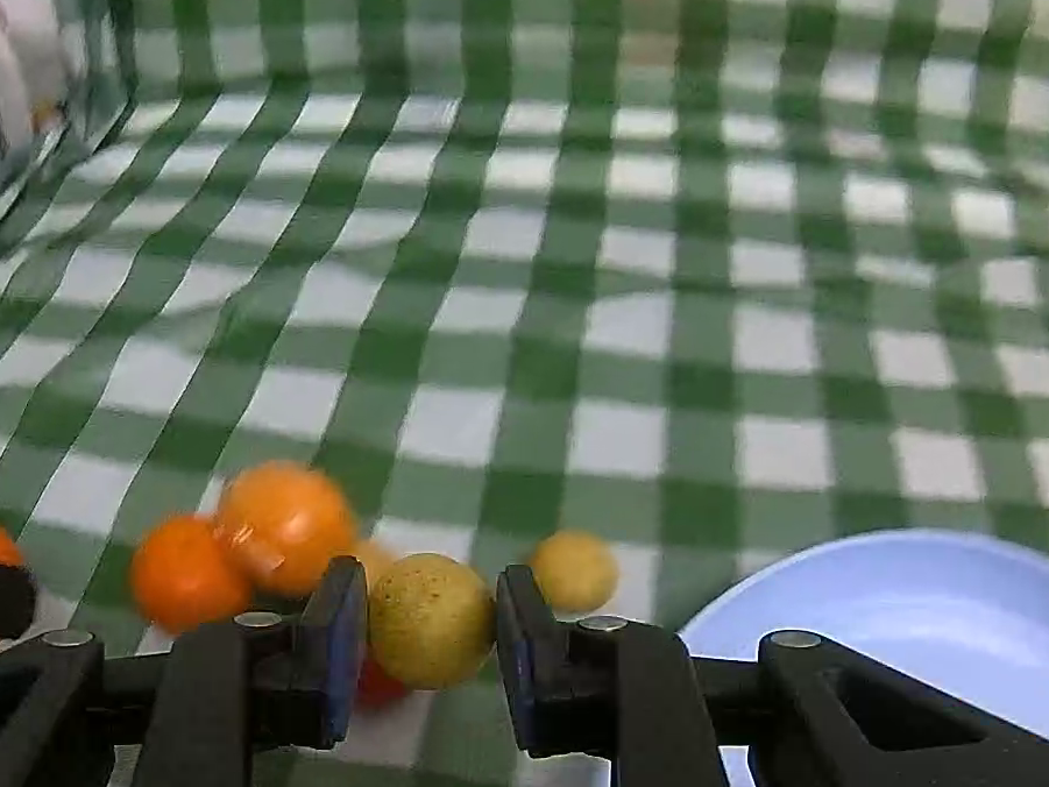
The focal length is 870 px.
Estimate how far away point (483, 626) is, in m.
0.134
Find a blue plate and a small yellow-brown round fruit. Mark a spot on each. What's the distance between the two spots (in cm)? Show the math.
Blue plate: at (973, 615), depth ~ 23.2 cm
Small yellow-brown round fruit: at (430, 604), depth ~ 13.3 cm
Gap across the image ~ 17.8 cm
Depth gap = 23.2 - 13.3 = 9.9 cm
Total distance = sqrt(gap across the image**2 + depth gap**2) = sqrt(17.8**2 + 9.9**2) = 20.4 cm
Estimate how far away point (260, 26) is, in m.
0.503
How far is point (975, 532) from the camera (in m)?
0.264
